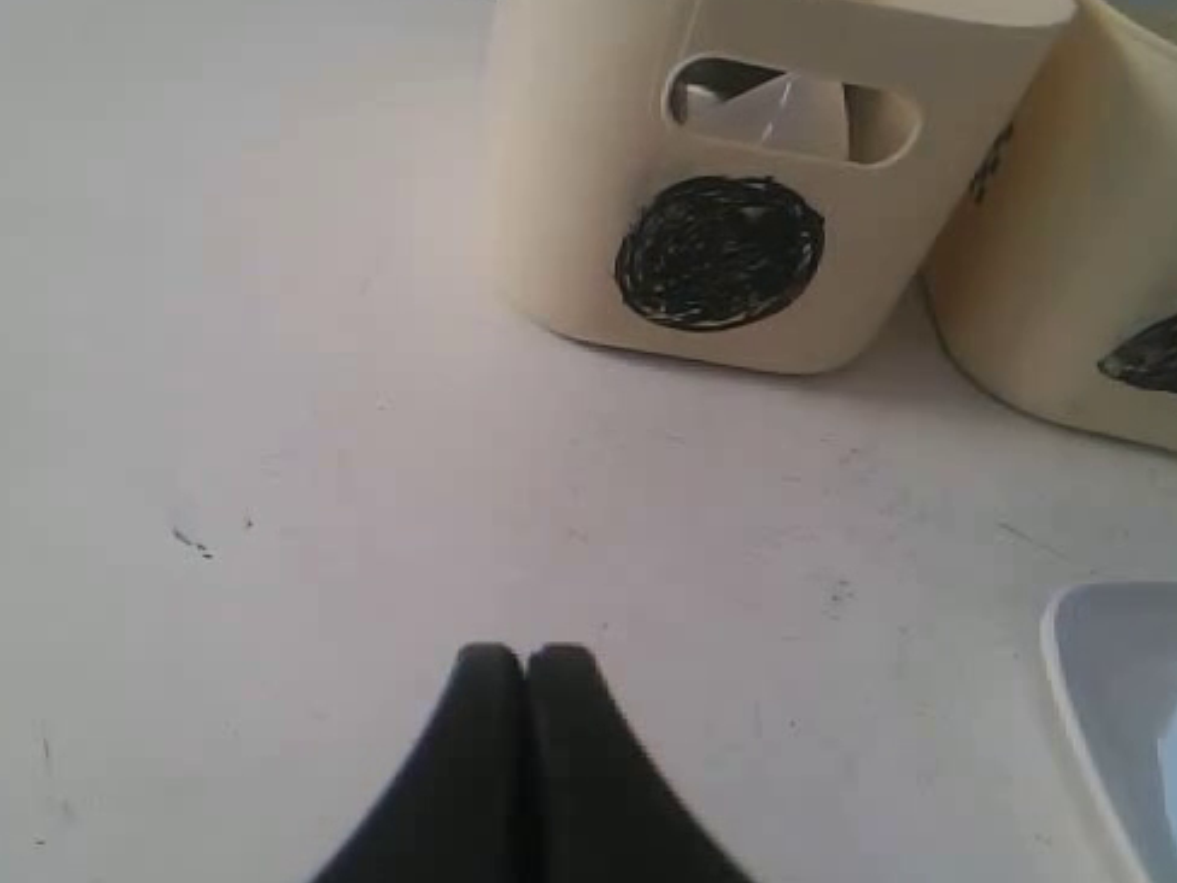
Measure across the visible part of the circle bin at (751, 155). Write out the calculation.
Physical span: about 15.9 cm
Edge pixels: (493, 132), (999, 132)
Span in pixels = 999 - 493 = 506 px
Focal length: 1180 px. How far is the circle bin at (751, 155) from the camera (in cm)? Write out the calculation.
Depth = focal length * physical span / span in pixels = 1180 * 15.9 / 506 = 37.1 cm
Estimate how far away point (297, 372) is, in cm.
37.7
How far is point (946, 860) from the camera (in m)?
0.282
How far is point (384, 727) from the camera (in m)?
0.276
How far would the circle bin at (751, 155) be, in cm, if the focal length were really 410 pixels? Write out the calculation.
Depth = focal length * physical span / span in pixels = 410 * 15.9 / 506 = 12.9 cm
